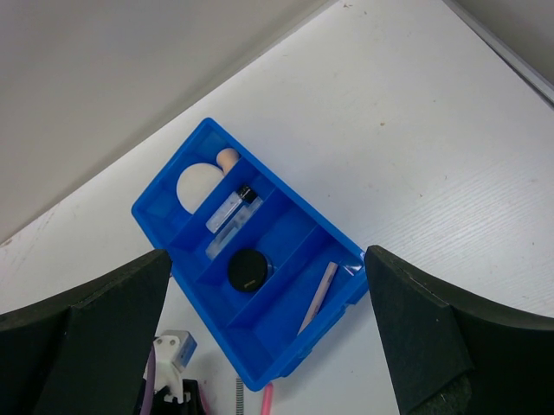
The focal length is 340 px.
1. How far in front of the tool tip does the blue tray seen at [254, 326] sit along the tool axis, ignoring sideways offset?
Estimated 9.8 cm.
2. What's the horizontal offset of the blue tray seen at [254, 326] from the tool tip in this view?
2.7 cm to the left, approximately.
